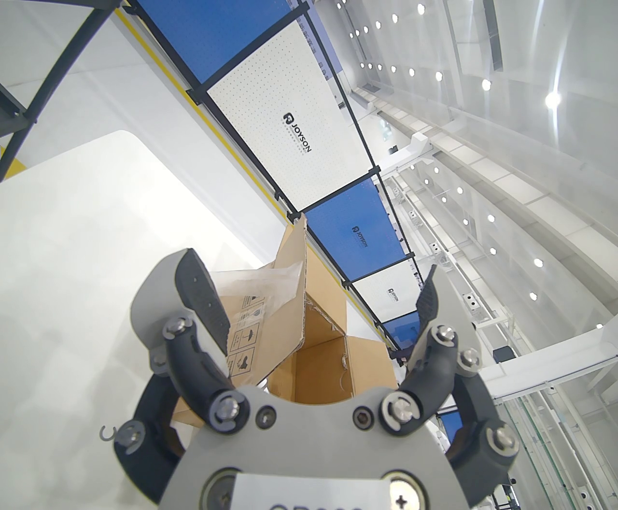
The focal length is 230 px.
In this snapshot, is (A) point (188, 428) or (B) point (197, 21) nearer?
(A) point (188, 428)

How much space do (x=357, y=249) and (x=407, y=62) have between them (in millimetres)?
6091

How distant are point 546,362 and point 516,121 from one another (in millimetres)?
4746

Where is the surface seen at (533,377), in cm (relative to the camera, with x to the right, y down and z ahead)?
(432.0, 242.4, 420.7)

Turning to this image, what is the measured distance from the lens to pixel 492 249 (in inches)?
234.32

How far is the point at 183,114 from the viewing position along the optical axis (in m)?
1.756

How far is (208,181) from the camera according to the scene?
1.710 metres

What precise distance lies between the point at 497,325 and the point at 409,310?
10.897ft

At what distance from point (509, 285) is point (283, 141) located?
22.105ft

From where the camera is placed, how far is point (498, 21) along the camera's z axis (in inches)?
131.34

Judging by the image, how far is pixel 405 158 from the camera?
6.018 meters

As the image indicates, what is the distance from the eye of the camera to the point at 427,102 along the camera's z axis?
6167 mm

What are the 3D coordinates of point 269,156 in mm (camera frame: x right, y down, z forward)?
(-474, -1044, 2392)

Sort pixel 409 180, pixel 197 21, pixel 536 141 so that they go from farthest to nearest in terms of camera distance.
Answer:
pixel 409 180, pixel 536 141, pixel 197 21

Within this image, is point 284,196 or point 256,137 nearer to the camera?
point 256,137

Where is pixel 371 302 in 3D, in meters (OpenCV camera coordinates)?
(0.978, 0.808, 3.980)

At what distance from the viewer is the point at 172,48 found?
70.04 inches

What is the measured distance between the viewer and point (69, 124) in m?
0.926

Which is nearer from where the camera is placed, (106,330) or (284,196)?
(106,330)

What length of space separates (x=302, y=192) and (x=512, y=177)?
500.1 centimetres

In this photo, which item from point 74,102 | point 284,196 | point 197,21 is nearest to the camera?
point 74,102

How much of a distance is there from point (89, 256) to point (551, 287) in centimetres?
674.1

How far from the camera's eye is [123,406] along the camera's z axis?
272mm
